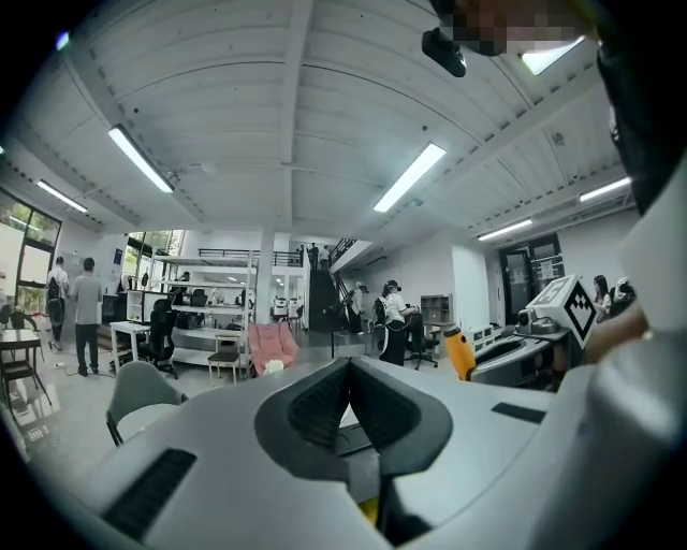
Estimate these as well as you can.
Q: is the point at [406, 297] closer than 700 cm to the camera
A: Yes
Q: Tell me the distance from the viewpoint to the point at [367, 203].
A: It's 271.1 cm away.
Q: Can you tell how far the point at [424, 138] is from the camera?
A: Looks like 134.4 cm.
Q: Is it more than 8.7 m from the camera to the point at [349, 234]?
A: No
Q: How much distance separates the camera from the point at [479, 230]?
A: I'd estimate 320.3 cm.
